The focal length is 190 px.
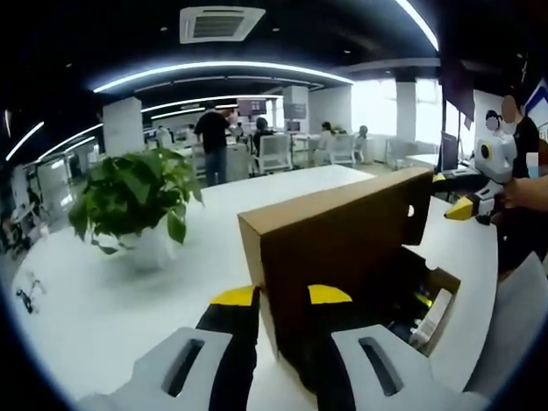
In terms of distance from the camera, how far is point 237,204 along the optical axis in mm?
733

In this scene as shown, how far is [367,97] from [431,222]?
18.059ft

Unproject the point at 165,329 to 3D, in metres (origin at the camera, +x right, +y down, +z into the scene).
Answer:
(-0.204, 0.228, 0.242)

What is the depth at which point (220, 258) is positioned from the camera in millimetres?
438

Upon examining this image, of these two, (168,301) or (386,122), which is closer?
(168,301)

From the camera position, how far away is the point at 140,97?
376.4 centimetres

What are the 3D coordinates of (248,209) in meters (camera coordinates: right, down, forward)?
(-0.096, 0.013, 0.695)

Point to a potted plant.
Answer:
(135, 201)

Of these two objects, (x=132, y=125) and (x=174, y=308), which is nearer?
(x=174, y=308)

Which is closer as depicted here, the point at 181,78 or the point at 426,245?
the point at 426,245

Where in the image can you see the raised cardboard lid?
(345, 231)

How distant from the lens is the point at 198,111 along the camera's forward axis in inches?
211.62

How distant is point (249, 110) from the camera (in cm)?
305.2

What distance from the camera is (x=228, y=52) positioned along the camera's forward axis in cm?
278.4

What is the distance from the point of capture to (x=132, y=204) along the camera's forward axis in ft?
0.907

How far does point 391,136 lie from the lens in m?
4.119

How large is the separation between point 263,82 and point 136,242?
255.71 inches

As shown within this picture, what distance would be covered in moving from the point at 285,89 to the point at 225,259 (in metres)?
7.217

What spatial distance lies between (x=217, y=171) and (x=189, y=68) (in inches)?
115.44
